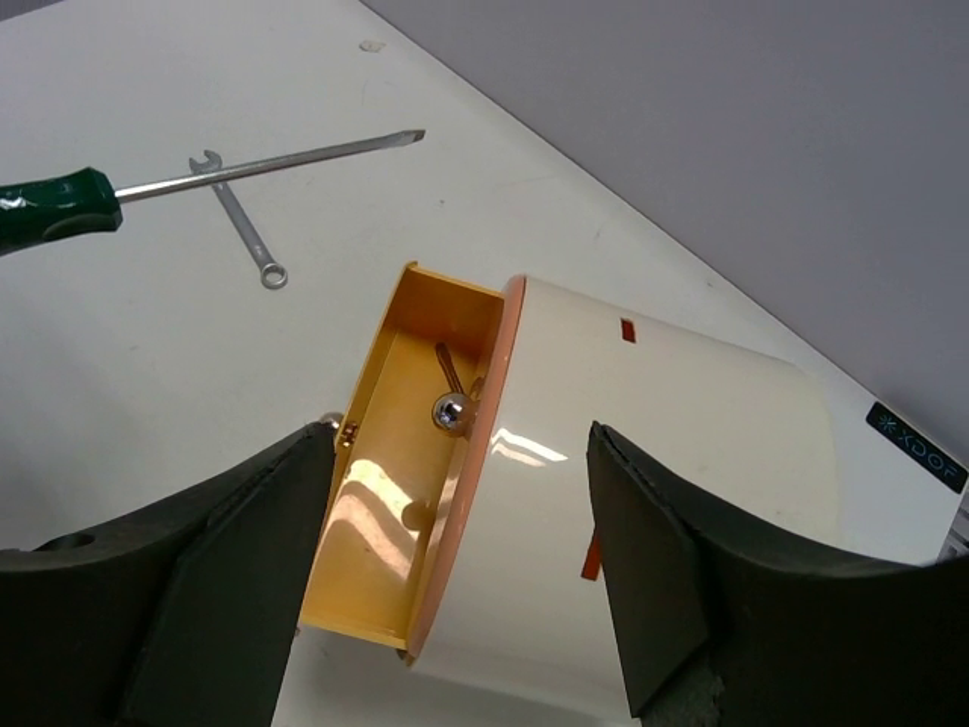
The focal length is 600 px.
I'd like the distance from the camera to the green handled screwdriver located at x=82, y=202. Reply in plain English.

The green handled screwdriver located at x=82, y=202 lies at roughly 21.8 centimetres from the camera.

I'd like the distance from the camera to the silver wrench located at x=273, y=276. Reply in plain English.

Seen from the camera, the silver wrench located at x=273, y=276 lies at a depth of 56.1 centimetres.

